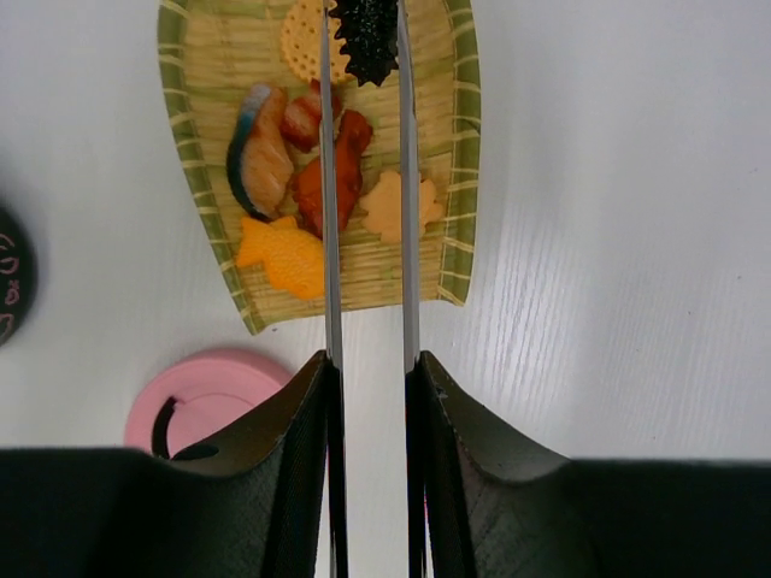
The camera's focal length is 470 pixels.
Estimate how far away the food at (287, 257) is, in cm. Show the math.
Physical size ≈ 5.0 cm
Opposite edges: (236, 257), (323, 257)
Apparent size = 323 - 236 = 87 px
Distance from the camera = focal length · physical size / apparent size = 470 · 5.0 / 87 = 27.0 cm
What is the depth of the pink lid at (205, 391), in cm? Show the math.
Physical size ≈ 10.2 cm
Opposite edges: (124, 439), (265, 357)
Apparent size = √((265 - 124)² + (439 - 357)²) = 163 px
Distance from the camera = focal length · physical size / apparent size = 470 · 10.2 / 163 = 29.4 cm
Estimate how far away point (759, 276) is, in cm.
28.4
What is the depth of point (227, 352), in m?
0.30
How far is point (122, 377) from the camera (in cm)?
30.8
